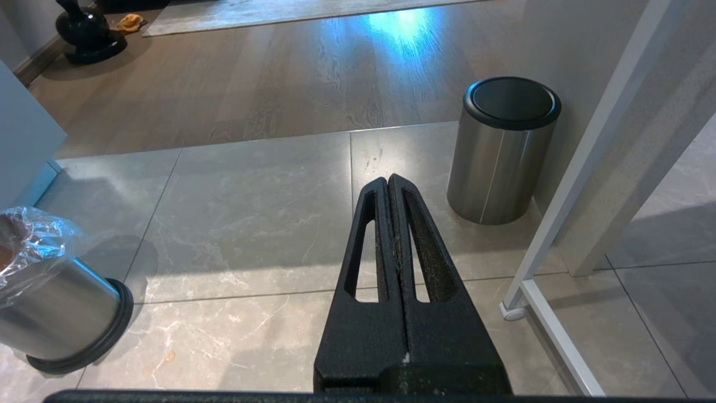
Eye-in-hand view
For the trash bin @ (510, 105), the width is 19.6 cm.
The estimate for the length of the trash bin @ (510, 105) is 35.6 cm.
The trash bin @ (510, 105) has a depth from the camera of 76.6 cm.
